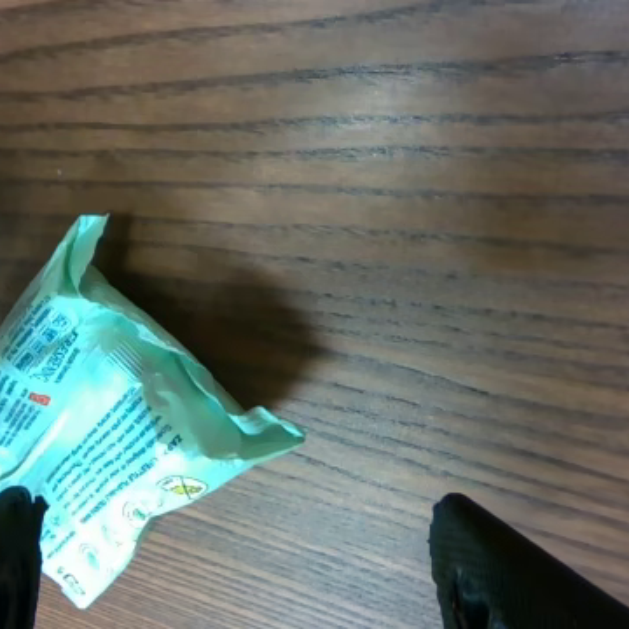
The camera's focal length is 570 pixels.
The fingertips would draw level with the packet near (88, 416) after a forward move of 4.4 centimeters.
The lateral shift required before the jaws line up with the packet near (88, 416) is 4.0 centimeters to the left.
